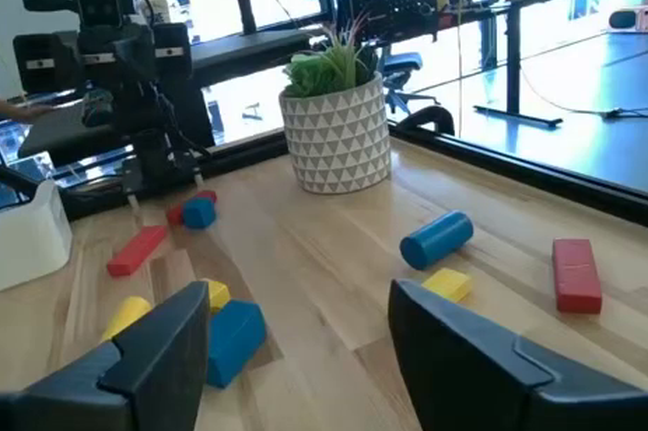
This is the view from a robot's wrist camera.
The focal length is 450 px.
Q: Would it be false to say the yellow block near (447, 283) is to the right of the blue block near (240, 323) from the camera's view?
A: no
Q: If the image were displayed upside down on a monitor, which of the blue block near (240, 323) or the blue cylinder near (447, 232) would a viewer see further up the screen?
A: the blue block
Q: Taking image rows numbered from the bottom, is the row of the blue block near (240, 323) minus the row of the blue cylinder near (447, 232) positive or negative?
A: negative
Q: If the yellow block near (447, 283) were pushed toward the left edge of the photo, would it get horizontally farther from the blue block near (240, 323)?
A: no
